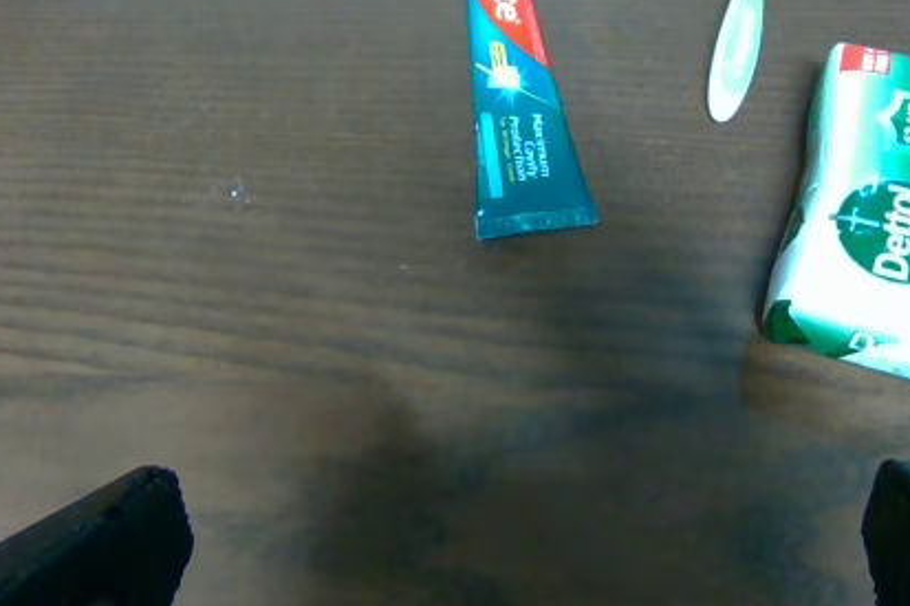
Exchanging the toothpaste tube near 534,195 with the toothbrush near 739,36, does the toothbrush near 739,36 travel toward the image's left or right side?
left

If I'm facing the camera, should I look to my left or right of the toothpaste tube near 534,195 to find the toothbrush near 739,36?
left

